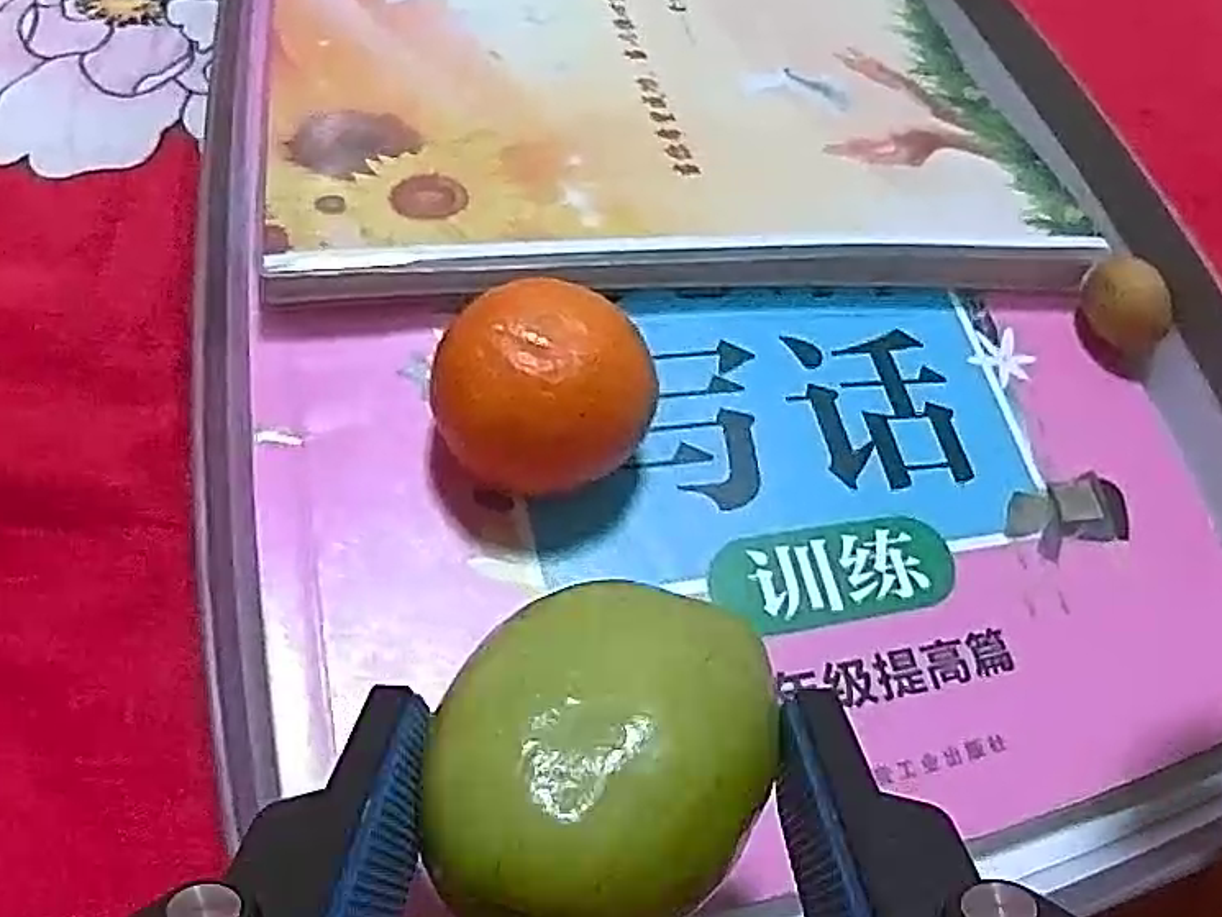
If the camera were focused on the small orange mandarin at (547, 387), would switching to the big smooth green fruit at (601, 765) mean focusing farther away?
no

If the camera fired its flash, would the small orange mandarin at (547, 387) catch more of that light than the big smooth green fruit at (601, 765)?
no

